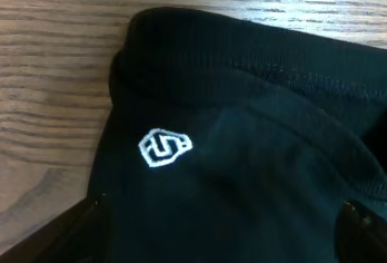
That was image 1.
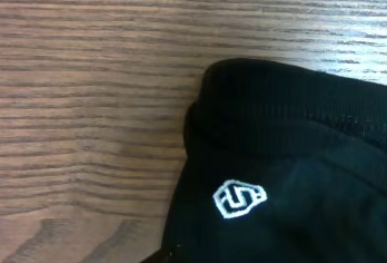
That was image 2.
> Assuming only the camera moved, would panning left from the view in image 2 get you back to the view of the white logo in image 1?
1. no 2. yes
1
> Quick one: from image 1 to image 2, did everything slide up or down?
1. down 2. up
1
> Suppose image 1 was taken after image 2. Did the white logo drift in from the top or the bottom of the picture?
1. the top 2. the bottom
2
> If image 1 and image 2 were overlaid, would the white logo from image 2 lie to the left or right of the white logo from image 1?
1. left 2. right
2
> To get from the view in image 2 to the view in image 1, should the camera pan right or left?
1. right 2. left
1
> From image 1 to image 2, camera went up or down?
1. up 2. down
1
